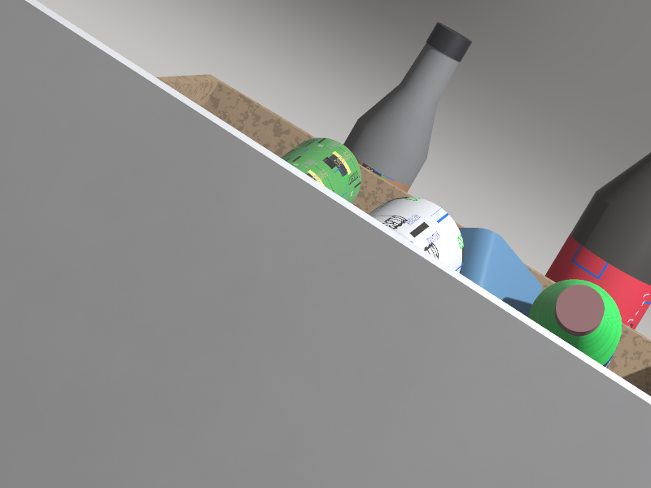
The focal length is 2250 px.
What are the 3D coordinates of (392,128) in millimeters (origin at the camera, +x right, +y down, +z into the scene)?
(50, -86, 1666)

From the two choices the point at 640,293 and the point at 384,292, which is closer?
the point at 384,292

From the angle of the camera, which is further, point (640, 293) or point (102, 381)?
point (640, 293)

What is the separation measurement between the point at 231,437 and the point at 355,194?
390mm

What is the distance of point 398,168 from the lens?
65.77 inches

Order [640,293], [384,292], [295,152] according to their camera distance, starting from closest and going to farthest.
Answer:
[384,292]
[295,152]
[640,293]

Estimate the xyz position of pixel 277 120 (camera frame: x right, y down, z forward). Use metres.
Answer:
(-0.034, -0.089, 1.613)

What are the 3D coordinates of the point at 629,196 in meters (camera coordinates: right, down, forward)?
(0.216, -0.034, 1.600)

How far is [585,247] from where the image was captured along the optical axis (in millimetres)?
1608

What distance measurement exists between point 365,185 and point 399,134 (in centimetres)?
7.7

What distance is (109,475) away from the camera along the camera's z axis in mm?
1141

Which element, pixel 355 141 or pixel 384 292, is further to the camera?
pixel 355 141

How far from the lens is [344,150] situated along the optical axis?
1.48 m

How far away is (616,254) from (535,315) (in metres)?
0.19

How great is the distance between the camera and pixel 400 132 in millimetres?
1666

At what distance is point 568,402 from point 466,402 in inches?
1.97

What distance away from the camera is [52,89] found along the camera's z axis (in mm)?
1154

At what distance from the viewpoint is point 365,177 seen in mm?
1605

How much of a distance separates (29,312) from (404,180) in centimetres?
56.8

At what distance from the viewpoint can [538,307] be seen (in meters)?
1.43

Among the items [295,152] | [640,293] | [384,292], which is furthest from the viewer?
[640,293]

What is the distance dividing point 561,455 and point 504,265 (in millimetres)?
414

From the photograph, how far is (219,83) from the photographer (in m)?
1.62
